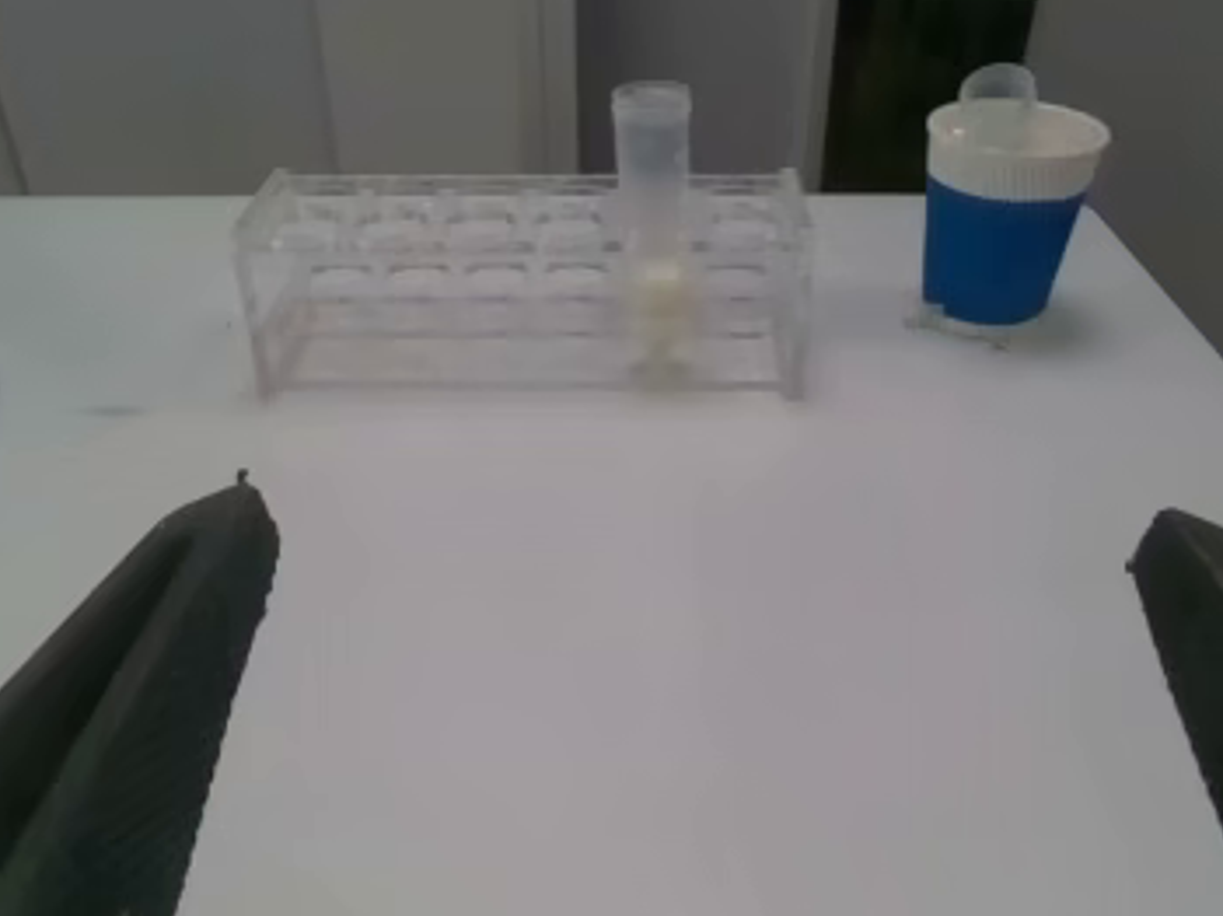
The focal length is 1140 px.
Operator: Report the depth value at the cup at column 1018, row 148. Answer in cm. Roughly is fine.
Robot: About 50 cm.
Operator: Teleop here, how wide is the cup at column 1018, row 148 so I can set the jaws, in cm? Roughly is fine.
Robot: About 7 cm.
